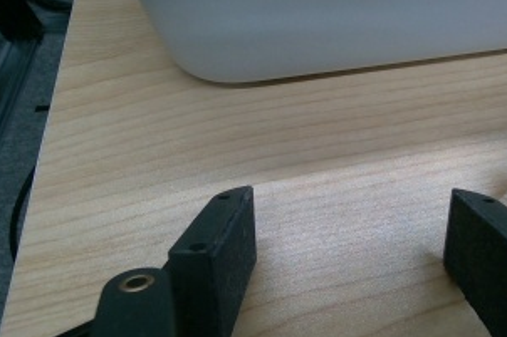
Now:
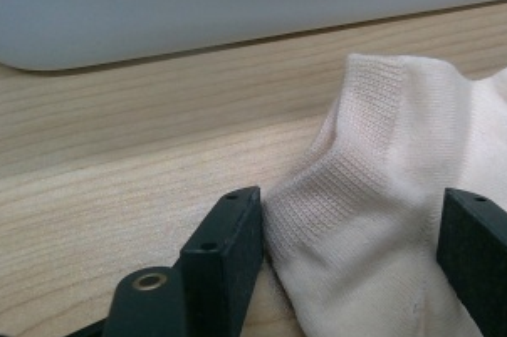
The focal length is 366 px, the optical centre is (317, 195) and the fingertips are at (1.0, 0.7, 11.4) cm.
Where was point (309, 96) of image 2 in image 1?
[486, 120]
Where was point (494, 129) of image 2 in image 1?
out of view
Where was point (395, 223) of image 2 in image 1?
out of view
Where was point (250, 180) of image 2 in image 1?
[443, 202]
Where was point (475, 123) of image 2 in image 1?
out of view
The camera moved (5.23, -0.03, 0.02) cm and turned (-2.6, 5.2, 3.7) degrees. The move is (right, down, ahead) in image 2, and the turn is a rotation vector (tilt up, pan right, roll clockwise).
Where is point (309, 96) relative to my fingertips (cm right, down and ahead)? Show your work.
In image 1: (486, 120)
Lens distortion: small
Without the rotation = (486, 120) rotated by (2.6, -5.2, -3.7) degrees = (443, 96)
Shift in x = 443 - 309 = 134 px
Pixels from centre = 443 - 317 = 126 px
Depth = (focal length × move right - pixels from centre × move ahead) / shift = (366 × 5.23 - 126 × 0.02) / 134 = (1914.18 - 2.52) / 134 = 1911.66 / 134 = 14.3 cm
Right of the camera = (x - centre x) × depth / focal length = (309 - 317) × 14.3 / 366 = -0.3 cm
Down from the camera = (y - centre y) × depth / focal length = (96 - 195) × 14.3 / 366 = -3.9 cm
Offset = (right, down, depth) - fingertips = (-0.3, -3.9, 14.3) - (1.0, 0.7, 11.4) = (-1.3, -4.6, 2.9) cm
Between the fingers? no
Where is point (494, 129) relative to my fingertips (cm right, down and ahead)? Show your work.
In image 1: out of view, so can't triangulate
Depth by eye ≈ 12.5 cm
Right of the camera = (x - centre x) × depth / focal length = (494 - 317) × 12.5 / 366 = 6.0 cm
Down from the camera = (y - centre y) × depth / focal length = (129 - 195) × 12.5 / 366 = -2.3 cm
Offset = (right, down, depth) - fingertips = (6.0, -2.3, 12.5) - (1.0, 0.7, 11.4) = (5.0, -3.0, 1.1) cm
Between the fingers? no
